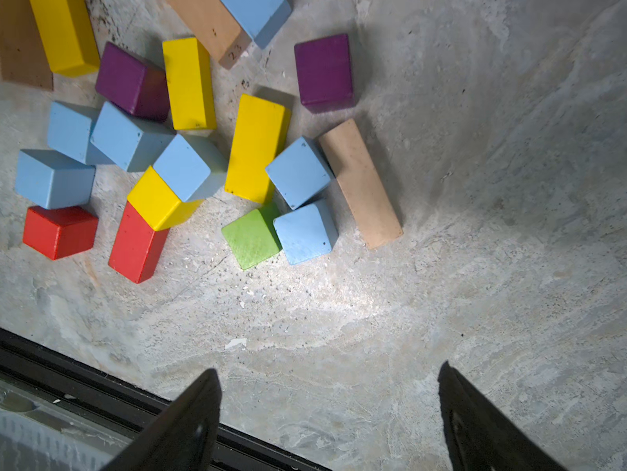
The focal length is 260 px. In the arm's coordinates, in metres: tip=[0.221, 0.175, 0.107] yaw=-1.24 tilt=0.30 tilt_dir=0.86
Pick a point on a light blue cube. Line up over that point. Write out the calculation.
Light blue cube: pixel (305, 228)
Where the gripper would land: (346, 275)
Offset right in the image ≈ -0.024 m
Offset up in the image ≈ 0.039 m
Image right, in the arm's axes = (cos(yaw), sin(yaw)) = (cos(-1.24), sin(-1.24)) = (0.325, -0.946)
Image up, in the arm's axes = (-sin(yaw), cos(yaw)) = (0.946, 0.325)
Move = offset right × image right + offset up × image up = -0.024 × (0.325, -0.946) + 0.039 × (0.946, 0.325) = (0.029, 0.035) m
Goal = tip + move = (0.221, 0.175) + (0.029, 0.035) = (0.250, 0.210) m
Length of the move = √(0.029² + 0.035²) = 0.045 m
Already lined up (within 0.02 m)? 0.045 ≥ 0.02, so no
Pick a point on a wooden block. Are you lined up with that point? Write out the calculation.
Wooden block: pixel (344, 148)
Where the gripper would land: (346, 275)
Offset right in the image ≈ -0.003 m
Offset up in the image ≈ 0.084 m
Image right, in the arm's axes = (cos(yaw), sin(yaw)) = (cos(-1.24), sin(-1.24)) = (0.325, -0.946)
Image up, in the arm's axes = (-sin(yaw), cos(yaw)) = (0.946, 0.325)
Move = offset right × image right + offset up × image up = -0.003 × (0.325, -0.946) + 0.084 × (0.946, 0.325) = (0.078, 0.030) m
Goal = tip + move = (0.221, 0.175) + (0.078, 0.030) = (0.299, 0.205) m
Length of the move = √(0.078² + 0.030²) = 0.084 m
Lined up (within 0.02 m)? 0.084 ≥ 0.02, so no
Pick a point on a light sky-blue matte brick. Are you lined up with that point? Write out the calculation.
Light sky-blue matte brick: pixel (190, 165)
Where the gripper would land: (346, 275)
Offset right in the image ≈ -0.098 m
Offset up in the image ≈ 0.073 m
Image right, in the arm's axes = (cos(yaw), sin(yaw)) = (cos(-1.24), sin(-1.24)) = (0.325, -0.946)
Image up, in the arm's axes = (-sin(yaw), cos(yaw)) = (0.946, 0.325)
Move = offset right × image right + offset up × image up = -0.098 × (0.325, -0.946) + 0.073 × (0.946, 0.325) = (0.037, 0.116) m
Goal = tip + move = (0.221, 0.175) + (0.037, 0.116) = (0.258, 0.291) m
Length of the move = √(0.037² + 0.116²) = 0.122 m
Lined up (within 0.02 m)? 0.122 ≥ 0.02, so no
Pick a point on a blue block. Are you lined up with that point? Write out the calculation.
Blue block: pixel (54, 180)
Where the gripper would land: (346, 275)
Offset right in the image ≈ -0.206 m
Offset up in the image ≈ 0.062 m
Image right, in the arm's axes = (cos(yaw), sin(yaw)) = (cos(-1.24), sin(-1.24)) = (0.325, -0.946)
Image up, in the arm's axes = (-sin(yaw), cos(yaw)) = (0.946, 0.325)
Move = offset right × image right + offset up × image up = -0.206 × (0.325, -0.946) + 0.062 × (0.946, 0.325) = (-0.008, 0.215) m
Goal = tip + move = (0.221, 0.175) + (-0.008, 0.215) = (0.213, 0.390) m
Length of the move = √((-0.008)² + 0.215²) = 0.215 m
Lined up (within 0.02 m)? 0.215 ≥ 0.02, so no
